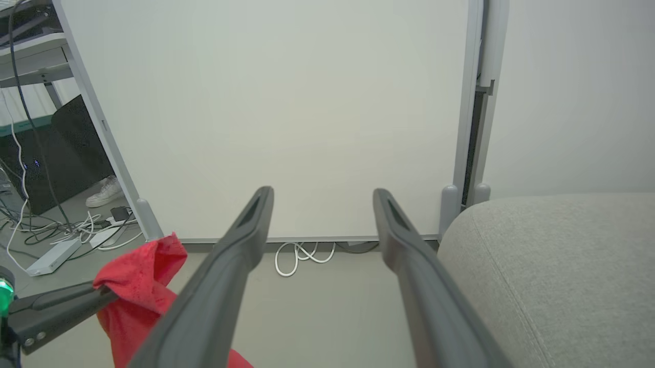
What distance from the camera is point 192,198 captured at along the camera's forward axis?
0.801 meters

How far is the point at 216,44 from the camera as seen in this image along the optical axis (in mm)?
589

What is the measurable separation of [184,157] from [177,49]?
0.290 metres

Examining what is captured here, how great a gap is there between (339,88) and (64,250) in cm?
130.1

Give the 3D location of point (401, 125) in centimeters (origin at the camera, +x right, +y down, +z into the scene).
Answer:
(19.0, -14.3, 62.0)

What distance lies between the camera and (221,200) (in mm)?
790

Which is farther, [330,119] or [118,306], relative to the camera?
[330,119]

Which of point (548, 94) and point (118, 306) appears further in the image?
point (548, 94)

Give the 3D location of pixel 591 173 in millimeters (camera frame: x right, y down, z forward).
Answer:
(683, -25, 607)

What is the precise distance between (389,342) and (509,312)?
388 mm

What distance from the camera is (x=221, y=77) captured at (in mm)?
623

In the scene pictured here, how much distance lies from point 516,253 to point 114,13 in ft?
3.098

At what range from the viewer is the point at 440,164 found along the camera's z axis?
25.69 inches

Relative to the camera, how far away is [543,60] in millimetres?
517

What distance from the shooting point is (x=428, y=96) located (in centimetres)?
58.4

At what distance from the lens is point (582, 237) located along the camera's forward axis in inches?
11.00

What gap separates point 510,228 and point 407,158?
0.349 m

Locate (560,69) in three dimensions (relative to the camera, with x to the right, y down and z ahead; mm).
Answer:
(514, -250, 519)

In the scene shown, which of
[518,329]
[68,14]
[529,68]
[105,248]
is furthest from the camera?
[105,248]

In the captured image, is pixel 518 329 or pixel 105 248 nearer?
pixel 518 329

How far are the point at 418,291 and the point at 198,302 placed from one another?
56 millimetres

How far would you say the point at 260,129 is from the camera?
0.670m

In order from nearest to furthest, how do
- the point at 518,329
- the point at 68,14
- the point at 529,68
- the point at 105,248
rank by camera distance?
the point at 518,329, the point at 529,68, the point at 68,14, the point at 105,248
